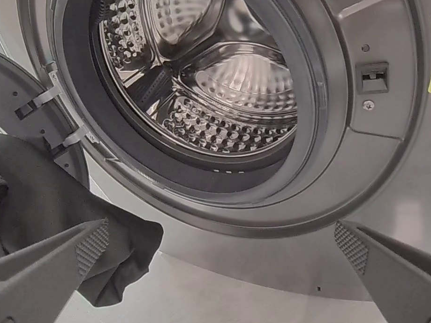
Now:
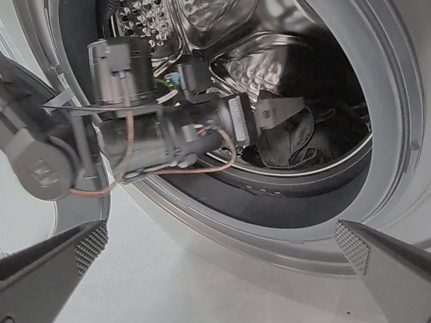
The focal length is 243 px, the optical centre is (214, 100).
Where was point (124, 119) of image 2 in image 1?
moved
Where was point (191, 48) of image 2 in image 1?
[162, 59]
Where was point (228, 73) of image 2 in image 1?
[195, 82]
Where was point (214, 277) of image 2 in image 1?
[190, 276]
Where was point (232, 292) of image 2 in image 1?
[209, 287]
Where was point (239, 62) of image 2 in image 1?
[205, 71]
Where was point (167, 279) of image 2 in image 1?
[144, 282]
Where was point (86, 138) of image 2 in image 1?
moved
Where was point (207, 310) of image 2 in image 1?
[185, 307]
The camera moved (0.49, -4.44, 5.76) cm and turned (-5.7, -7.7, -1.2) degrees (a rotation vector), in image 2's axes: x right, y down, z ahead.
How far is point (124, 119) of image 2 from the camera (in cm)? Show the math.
In image 1: it moved, so can't triangulate
Depth: about 20.2 cm
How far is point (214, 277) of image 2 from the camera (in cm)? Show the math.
In image 1: (190, 276)
Lens distortion: too large to triangulate
Depth: about 48.8 cm
